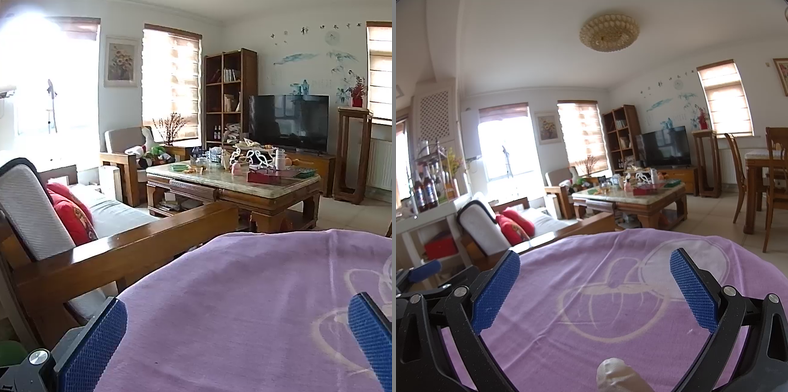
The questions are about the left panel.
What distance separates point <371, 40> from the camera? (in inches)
~104.7 in.
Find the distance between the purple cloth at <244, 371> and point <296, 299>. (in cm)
~12.2 cm.
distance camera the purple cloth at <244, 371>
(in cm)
~19.2 cm.
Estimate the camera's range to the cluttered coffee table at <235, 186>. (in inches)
~74.7 in.
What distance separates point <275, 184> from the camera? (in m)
~1.892 m.
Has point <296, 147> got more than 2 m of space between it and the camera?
Yes.
